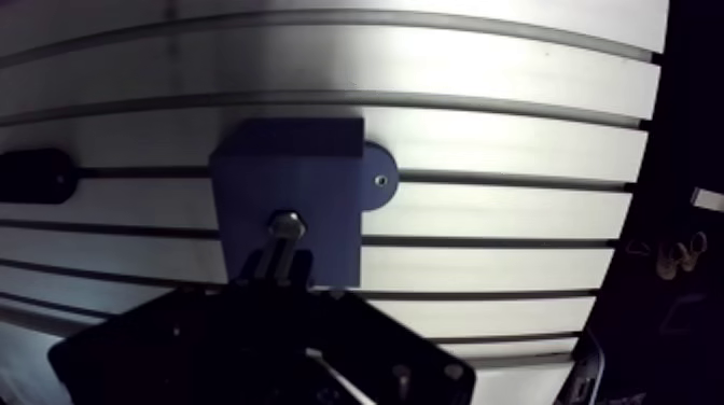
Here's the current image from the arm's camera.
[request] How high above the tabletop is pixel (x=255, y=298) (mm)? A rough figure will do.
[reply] 149 millimeters
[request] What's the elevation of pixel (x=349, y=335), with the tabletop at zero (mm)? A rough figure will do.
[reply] 161 millimeters
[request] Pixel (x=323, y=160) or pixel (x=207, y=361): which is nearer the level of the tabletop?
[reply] pixel (x=323, y=160)
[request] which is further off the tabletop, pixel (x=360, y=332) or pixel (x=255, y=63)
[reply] pixel (x=360, y=332)
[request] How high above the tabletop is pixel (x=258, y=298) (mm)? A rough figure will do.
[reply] 149 millimeters
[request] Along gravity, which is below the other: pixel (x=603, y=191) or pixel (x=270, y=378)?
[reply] pixel (x=603, y=191)
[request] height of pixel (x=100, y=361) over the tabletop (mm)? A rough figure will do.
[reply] 183 millimeters
